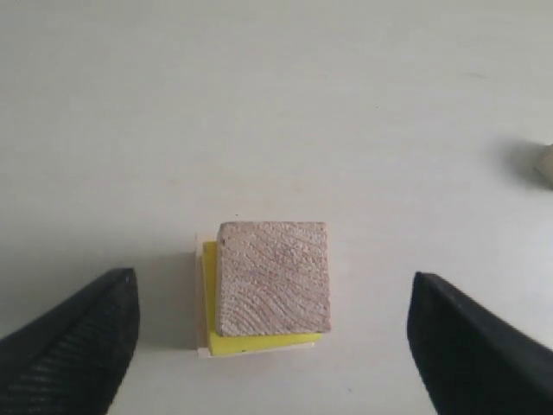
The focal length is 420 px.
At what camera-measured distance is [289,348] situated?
362 millimetres

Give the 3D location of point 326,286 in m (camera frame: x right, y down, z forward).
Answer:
(0.023, 0.044, 0.190)

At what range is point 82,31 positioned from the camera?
410mm

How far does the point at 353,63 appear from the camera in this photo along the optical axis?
0.460 metres

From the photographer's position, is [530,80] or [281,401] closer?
[281,401]

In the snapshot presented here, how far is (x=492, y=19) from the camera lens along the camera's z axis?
518 millimetres

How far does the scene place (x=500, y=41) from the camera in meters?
0.510

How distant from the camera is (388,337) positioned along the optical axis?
382 mm

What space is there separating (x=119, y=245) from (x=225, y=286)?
20.9 cm

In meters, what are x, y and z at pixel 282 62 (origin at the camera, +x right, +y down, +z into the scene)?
(0.009, -0.131, 0.443)

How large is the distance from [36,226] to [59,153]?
0.216ft

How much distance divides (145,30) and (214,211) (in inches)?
7.66

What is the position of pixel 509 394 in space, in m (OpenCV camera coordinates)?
(0.041, 0.036, 0.074)

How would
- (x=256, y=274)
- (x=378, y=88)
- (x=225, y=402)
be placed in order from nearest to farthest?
(x=256, y=274), (x=225, y=402), (x=378, y=88)

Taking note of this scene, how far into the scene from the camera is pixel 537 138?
47.9 cm

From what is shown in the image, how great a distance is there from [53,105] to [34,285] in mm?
158

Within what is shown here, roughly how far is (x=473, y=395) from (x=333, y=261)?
0.306m

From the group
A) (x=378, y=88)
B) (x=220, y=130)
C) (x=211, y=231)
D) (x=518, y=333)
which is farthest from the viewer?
(x=378, y=88)

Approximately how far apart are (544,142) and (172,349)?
0.445 metres

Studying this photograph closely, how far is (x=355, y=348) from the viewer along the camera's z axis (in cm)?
37.3

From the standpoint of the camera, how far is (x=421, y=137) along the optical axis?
1.478 ft

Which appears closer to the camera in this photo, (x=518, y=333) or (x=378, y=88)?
(x=518, y=333)
